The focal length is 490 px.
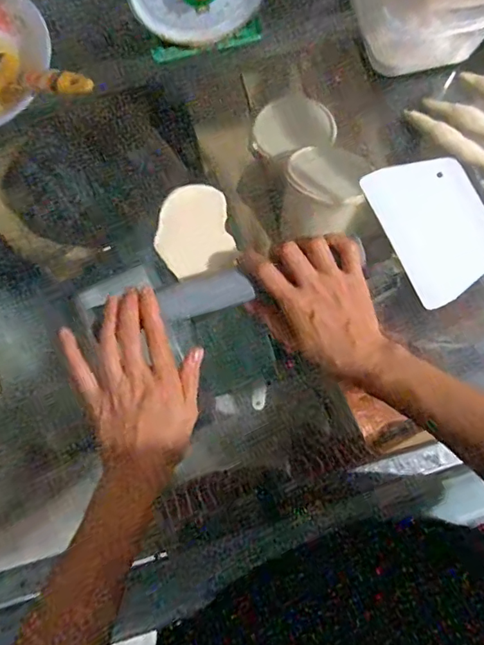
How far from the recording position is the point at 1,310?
1.062 metres

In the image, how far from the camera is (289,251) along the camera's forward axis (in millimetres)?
442

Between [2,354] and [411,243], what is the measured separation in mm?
905

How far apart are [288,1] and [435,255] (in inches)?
27.91

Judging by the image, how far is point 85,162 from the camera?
100.6 cm

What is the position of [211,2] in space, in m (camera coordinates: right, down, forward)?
(-0.032, -0.325, 0.462)

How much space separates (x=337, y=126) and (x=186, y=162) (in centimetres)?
33.4

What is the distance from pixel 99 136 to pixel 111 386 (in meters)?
0.730

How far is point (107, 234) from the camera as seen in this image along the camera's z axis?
3.521 ft

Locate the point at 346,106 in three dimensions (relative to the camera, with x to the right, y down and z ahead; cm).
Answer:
(22.2, -45.9, 98.2)

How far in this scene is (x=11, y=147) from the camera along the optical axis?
95.2 cm

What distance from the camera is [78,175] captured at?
1.015 metres

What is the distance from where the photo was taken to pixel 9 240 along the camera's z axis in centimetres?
102.2

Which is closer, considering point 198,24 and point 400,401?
point 400,401

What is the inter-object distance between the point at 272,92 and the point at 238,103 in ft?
0.269

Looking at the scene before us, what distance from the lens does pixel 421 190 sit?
0.496m

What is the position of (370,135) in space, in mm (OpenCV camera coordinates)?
(271, -397, 981)

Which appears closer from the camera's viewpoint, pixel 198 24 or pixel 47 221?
pixel 198 24

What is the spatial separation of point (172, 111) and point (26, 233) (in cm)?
39.6

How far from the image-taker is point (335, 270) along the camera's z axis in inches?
17.58

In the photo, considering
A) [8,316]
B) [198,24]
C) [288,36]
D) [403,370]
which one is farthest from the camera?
[8,316]

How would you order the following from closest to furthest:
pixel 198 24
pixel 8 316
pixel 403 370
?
pixel 403 370 → pixel 198 24 → pixel 8 316

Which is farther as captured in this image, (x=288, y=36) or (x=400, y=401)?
(x=288, y=36)
